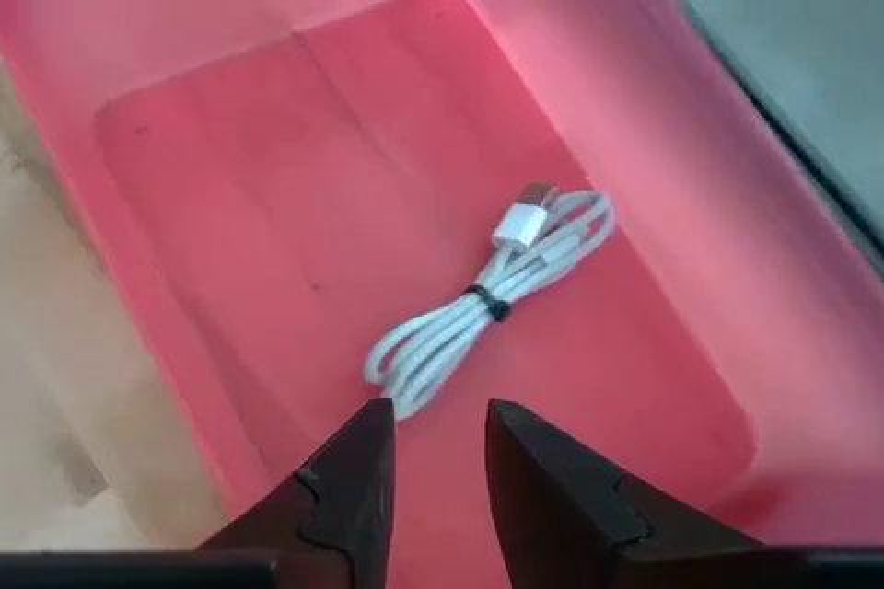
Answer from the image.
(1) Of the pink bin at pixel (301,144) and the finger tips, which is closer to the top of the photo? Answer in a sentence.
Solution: The pink bin at pixel (301,144) is nearer the top of the photo than the finger tips.
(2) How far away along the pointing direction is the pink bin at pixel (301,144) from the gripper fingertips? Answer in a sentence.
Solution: To be level with the pink bin at pixel (301,144), the gripper must still advance 5 inches.
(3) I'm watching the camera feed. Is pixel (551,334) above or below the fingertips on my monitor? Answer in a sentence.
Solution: In the picture, pixel (551,334) is above the fingertips.
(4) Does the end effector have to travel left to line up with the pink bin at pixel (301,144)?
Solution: yes
